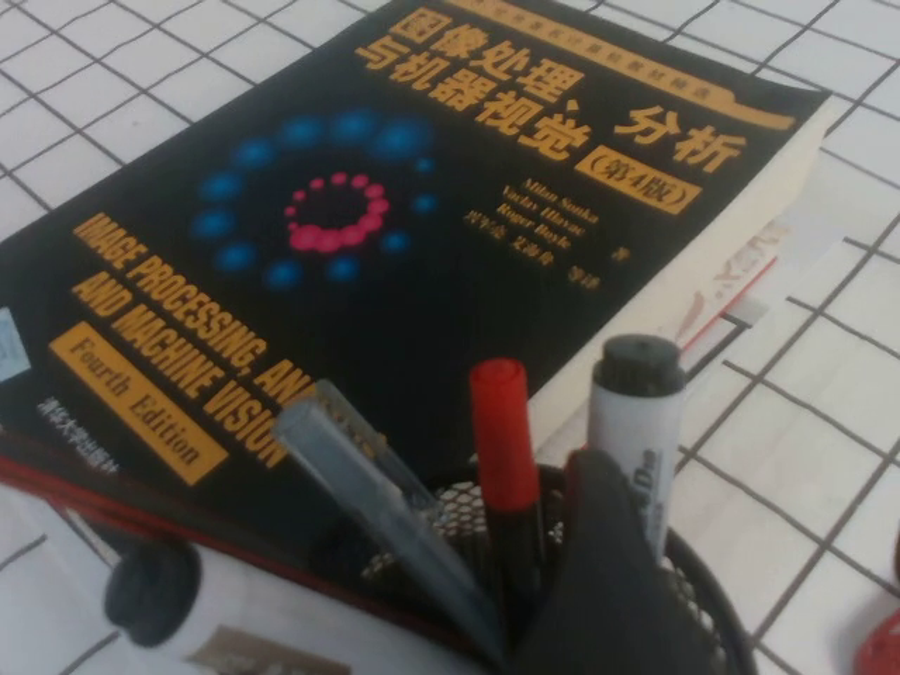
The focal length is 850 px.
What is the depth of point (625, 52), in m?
0.33
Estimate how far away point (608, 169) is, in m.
0.29
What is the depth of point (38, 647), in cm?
26.4
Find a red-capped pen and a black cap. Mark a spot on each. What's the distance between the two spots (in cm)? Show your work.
Red-capped pen: at (502, 436), depth ≈ 13.7 cm
Black cap: at (640, 367), depth ≈ 13.9 cm
Offset across the image ≈ 2.5 cm
Depth offset = 13.9 - 13.7 = 0.2 cm
Distance = √(offset across the image² + depth offset²) = √(2.5² + 0.2²) = 2.5 cm
